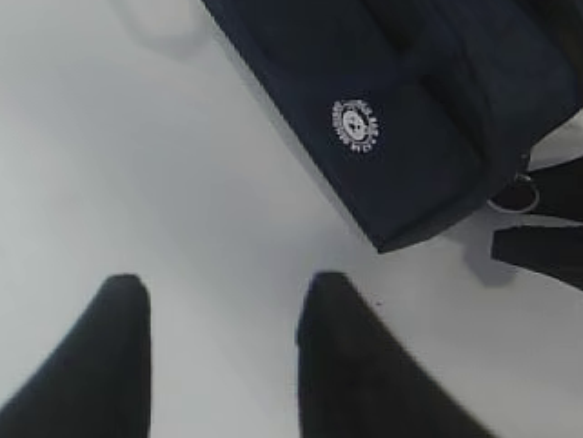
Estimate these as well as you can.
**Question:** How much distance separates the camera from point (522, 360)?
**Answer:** Looks like 56.2 cm.

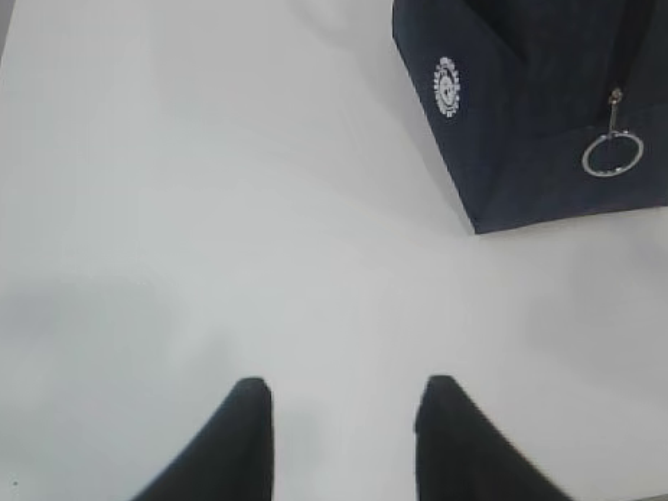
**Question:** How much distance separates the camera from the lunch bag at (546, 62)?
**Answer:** Looks like 33.0 cm.

